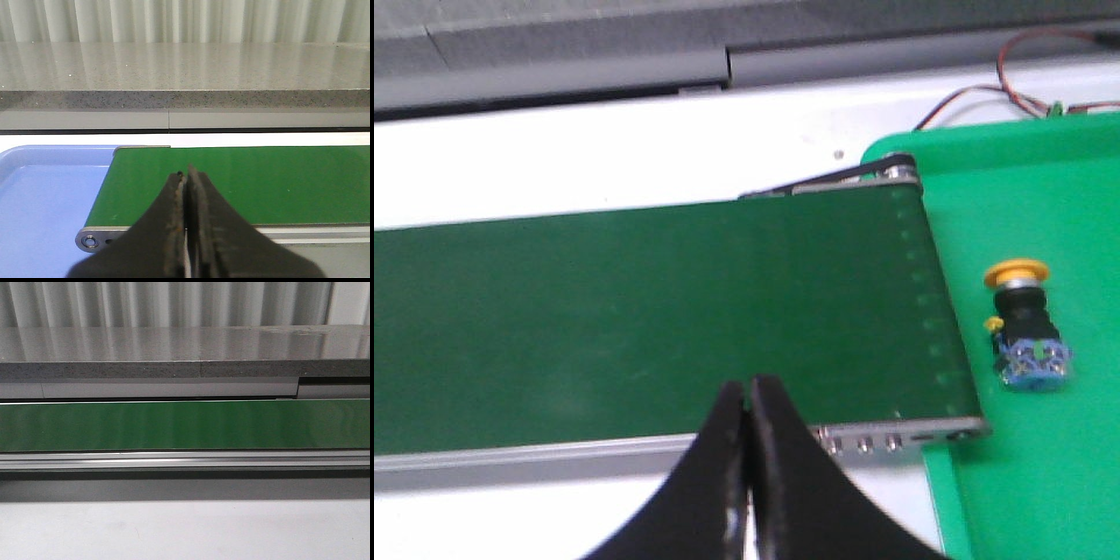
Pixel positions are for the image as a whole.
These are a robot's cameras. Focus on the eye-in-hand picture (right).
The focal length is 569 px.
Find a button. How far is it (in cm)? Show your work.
Pixel: (1023, 324)
Opposite edges: (1012, 259), (1038, 390)
Span in pixels = sqrt((1038 - 1012)^2 + (390 - 259)^2) = 134 px
Physical span ≈ 7.1 cm
Depth = focal length * physical span / span in pixels = 569 * 7.1 / 134 = 30.1 cm
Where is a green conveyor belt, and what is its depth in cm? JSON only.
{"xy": [641, 316], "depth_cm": 29.1}
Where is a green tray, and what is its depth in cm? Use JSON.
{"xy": [1027, 466], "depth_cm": 29.7}
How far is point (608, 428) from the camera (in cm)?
26.7
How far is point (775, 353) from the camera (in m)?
0.277
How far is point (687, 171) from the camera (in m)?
0.417
